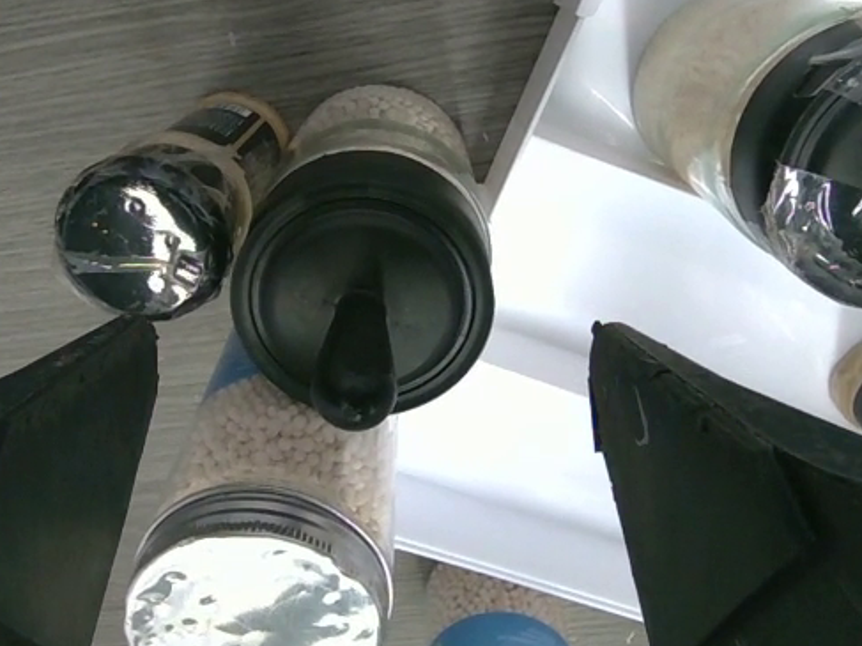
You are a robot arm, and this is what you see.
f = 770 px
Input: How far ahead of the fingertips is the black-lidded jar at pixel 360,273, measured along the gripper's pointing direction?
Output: 22 mm forward.
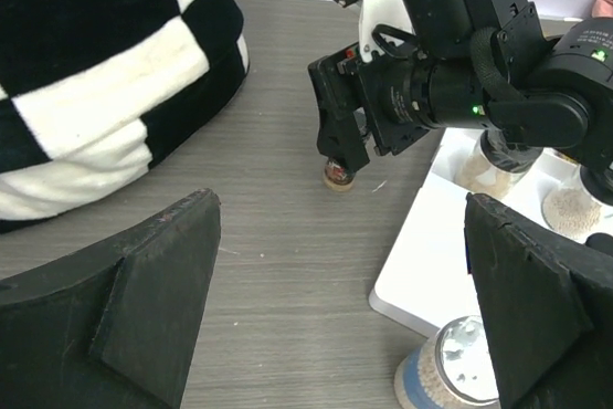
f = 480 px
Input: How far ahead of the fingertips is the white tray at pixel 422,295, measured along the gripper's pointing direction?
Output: 120 mm forward.
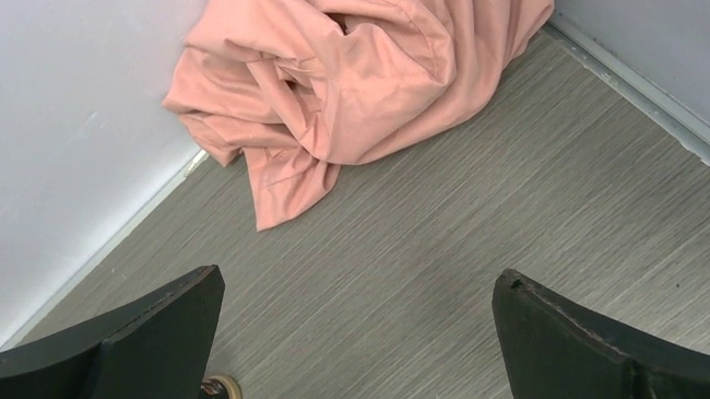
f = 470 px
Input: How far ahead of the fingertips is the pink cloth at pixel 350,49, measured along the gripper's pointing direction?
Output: 194 mm forward.
